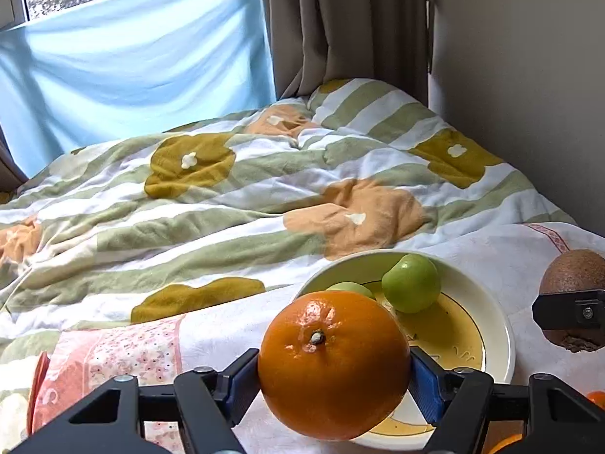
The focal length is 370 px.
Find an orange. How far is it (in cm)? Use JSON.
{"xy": [335, 353], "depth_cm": 11.8}
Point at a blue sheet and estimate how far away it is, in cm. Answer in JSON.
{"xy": [178, 51], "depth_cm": 110.4}
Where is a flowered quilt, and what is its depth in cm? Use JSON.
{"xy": [202, 214], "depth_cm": 74.8}
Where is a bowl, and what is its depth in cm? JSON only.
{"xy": [465, 327], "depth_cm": 32.4}
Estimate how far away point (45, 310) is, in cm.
60.8
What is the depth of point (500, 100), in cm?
99.1
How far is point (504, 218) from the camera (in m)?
0.672
